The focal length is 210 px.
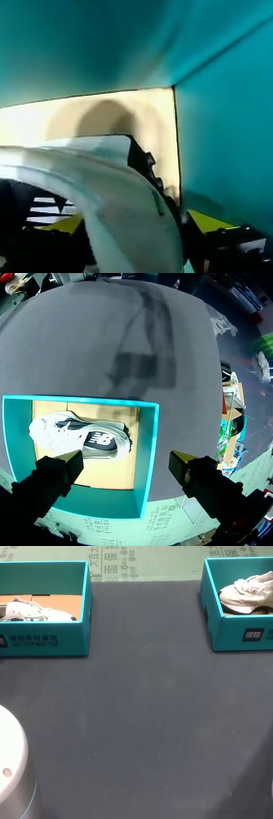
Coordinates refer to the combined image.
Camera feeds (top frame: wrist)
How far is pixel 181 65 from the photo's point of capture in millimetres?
108

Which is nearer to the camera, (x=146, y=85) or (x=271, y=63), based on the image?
(x=271, y=63)

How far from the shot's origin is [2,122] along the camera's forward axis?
0.141 metres

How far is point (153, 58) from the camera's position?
0.096m

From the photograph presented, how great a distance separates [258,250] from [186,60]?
94 millimetres

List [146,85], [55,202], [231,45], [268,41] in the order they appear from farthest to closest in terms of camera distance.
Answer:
[146,85] > [55,202] > [231,45] > [268,41]

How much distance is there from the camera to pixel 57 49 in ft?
0.236

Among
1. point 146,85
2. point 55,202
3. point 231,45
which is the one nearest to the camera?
point 231,45

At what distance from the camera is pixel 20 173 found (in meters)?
0.065

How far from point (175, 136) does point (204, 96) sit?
5.5cm

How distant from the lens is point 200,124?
12.4 cm

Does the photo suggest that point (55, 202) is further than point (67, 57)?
Yes

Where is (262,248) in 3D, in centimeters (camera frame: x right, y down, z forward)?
(4.8, 4.3, 6.2)

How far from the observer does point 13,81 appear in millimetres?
94

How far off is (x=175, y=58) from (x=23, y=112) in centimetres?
11.6

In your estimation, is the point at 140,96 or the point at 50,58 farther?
the point at 140,96

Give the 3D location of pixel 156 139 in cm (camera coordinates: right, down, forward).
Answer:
(1.6, 0.3, 16.1)

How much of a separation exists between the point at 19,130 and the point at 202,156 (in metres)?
0.131

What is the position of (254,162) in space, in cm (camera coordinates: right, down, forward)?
(4.9, 1.1, 7.7)

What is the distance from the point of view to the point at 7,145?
14.2cm

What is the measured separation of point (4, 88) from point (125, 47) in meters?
0.073

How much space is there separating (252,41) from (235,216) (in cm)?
8.1

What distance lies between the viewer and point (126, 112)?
0.156 m
